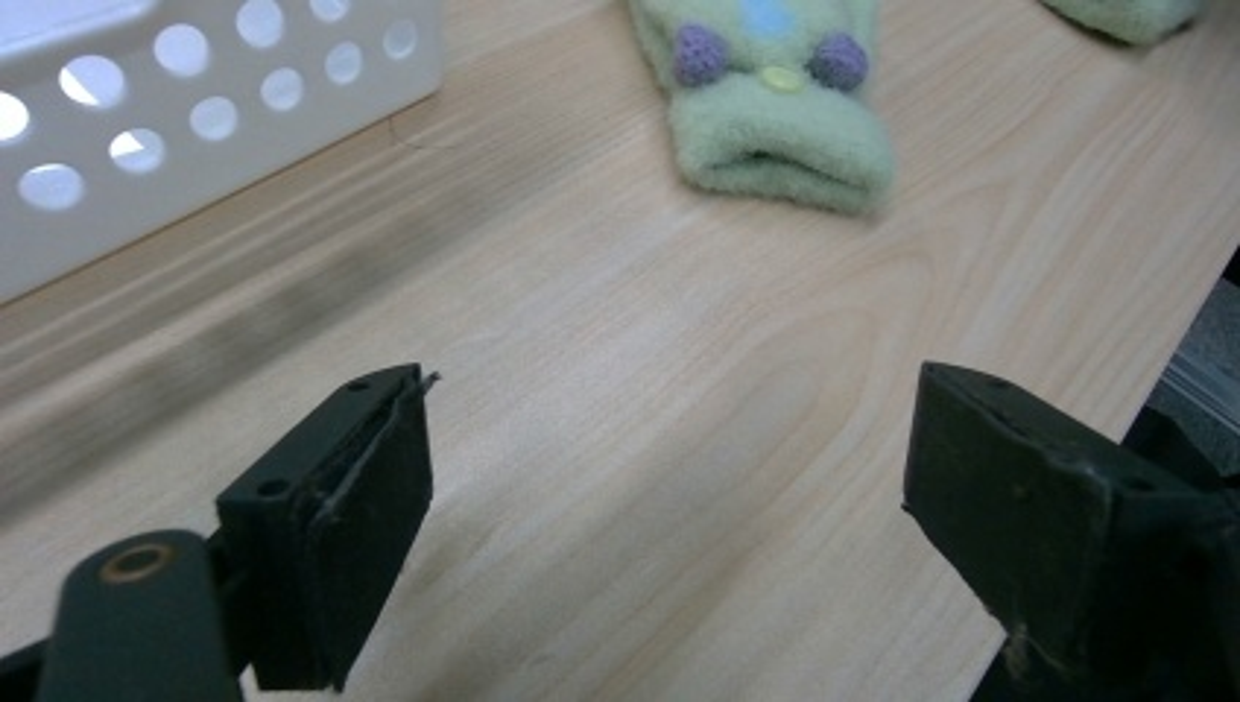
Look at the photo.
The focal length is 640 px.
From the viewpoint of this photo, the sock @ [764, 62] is 7 in away.
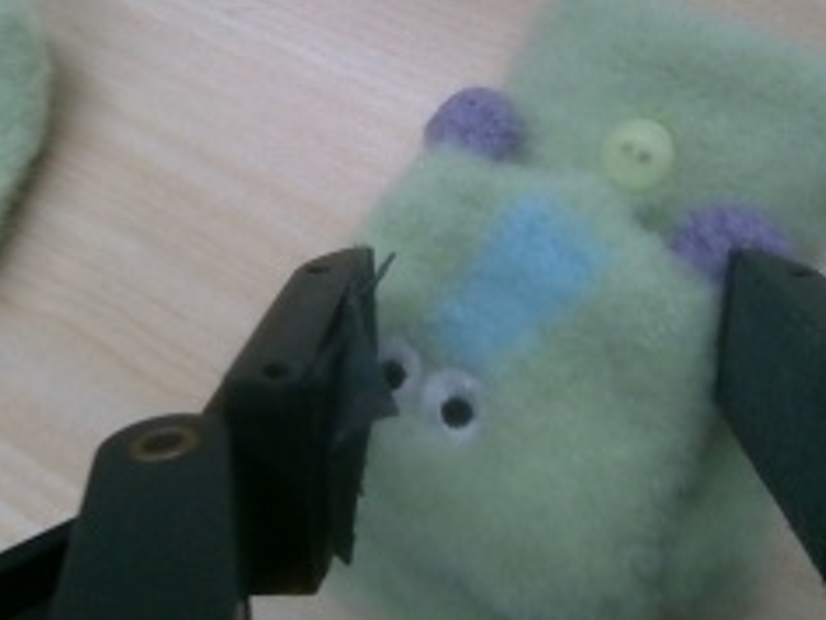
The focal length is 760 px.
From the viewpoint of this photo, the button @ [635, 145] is 5 in away.
